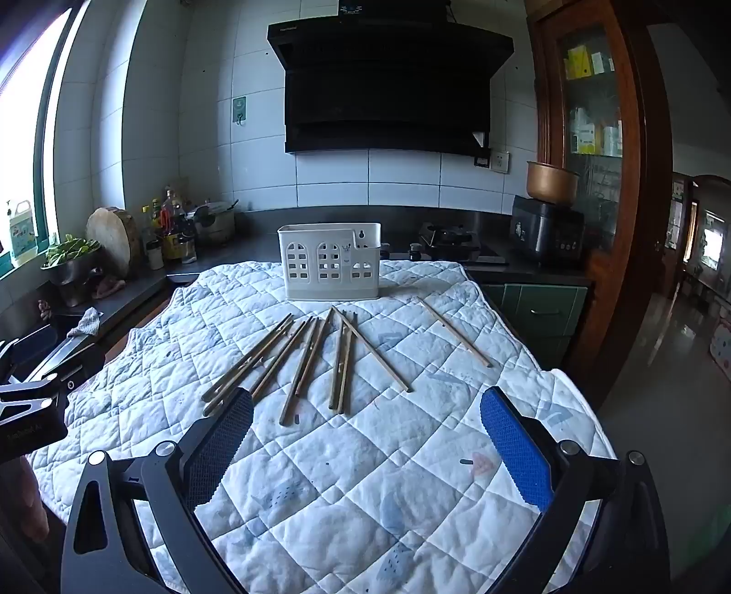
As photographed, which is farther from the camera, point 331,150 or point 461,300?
point 331,150

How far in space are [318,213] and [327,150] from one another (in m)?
0.298

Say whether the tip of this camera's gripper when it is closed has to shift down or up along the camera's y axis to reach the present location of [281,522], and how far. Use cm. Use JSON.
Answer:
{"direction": "down", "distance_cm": 14.0}

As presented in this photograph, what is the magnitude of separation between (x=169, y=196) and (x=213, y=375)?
35.74 inches

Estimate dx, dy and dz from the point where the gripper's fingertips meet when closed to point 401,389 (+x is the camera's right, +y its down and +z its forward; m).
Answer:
(0.045, 0.060, 0.208)

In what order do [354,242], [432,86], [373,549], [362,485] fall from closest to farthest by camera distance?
[373,549]
[362,485]
[354,242]
[432,86]

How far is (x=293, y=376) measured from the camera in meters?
0.355

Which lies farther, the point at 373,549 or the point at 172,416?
the point at 172,416

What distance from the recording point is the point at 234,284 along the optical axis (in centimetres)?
64.1

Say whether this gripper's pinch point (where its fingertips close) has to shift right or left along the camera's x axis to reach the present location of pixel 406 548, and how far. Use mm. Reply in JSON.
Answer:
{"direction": "right", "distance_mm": 32}

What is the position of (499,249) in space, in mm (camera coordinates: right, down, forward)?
(535, -244, 1009)

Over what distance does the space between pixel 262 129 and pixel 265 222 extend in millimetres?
458

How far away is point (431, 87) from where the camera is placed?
2.873ft

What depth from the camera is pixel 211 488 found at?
66mm

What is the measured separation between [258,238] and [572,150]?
1504mm

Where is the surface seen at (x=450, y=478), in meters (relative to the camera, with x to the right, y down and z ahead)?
(0.080, 0.155, 0.220)

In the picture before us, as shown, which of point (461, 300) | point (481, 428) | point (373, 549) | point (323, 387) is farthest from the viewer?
point (461, 300)

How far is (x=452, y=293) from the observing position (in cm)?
58.3

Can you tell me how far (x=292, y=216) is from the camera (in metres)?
1.223

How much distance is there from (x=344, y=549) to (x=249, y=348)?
319 mm

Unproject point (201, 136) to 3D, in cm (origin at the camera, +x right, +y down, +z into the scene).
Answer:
(-81.4, -87.3, 103.0)

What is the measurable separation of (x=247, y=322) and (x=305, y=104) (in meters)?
0.989

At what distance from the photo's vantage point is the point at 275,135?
3.477 ft

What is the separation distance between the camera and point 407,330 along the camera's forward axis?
45.9cm

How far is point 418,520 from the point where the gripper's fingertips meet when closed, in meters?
0.155

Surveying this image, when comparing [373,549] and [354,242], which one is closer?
[373,549]

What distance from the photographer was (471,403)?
308mm
